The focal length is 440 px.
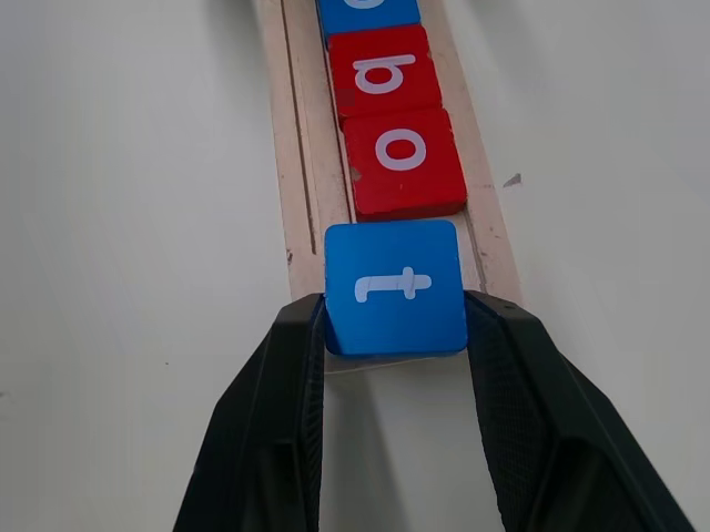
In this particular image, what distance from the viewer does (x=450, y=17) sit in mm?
150

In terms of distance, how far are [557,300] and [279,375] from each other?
0.09 m

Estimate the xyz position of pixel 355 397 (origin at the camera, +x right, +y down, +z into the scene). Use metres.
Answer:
(0.002, 0.035, 0.117)

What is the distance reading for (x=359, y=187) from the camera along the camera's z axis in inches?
4.82

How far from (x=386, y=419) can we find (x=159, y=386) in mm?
63

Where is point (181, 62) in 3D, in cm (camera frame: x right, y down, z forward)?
(-5.7, -6.9, 14.7)

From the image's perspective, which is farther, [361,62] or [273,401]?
[361,62]

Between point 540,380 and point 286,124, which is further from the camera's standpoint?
point 286,124

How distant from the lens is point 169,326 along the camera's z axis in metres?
0.12

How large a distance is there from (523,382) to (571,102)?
11.4 centimetres

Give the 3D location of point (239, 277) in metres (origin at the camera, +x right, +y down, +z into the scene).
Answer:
(-0.032, 0.004, 0.127)

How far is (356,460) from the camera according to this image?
11.3cm

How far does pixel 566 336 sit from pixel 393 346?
5.9cm

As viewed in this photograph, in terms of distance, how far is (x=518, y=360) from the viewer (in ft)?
0.22

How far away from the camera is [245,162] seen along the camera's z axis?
0.14 meters

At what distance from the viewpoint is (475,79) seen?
0.14 m

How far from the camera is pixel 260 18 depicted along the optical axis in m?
0.15

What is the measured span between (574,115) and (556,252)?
0.157 ft

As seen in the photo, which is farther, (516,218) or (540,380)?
(516,218)

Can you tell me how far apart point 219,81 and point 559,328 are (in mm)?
131

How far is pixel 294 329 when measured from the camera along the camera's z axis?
0.08 meters
